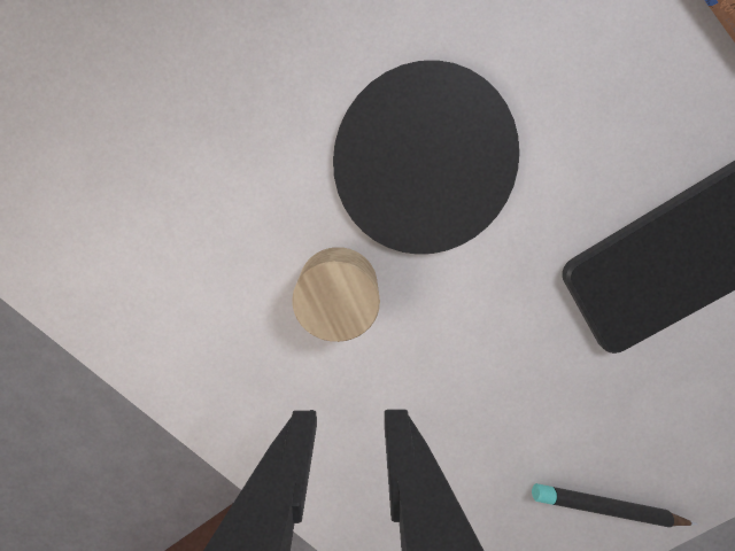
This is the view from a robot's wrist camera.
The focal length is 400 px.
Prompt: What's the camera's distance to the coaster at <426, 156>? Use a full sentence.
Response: The range from the camera to the coaster at <426, 156> is 19.7 cm.

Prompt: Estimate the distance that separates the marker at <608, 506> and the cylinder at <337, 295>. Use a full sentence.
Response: The estimated distance from the cylinder at <337, 295> to the marker at <608, 506> is 24.7 cm.

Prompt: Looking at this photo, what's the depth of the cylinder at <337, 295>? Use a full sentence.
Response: Relative to the camera, the cylinder at <337, 295> sits at a depth of 19.6 cm.

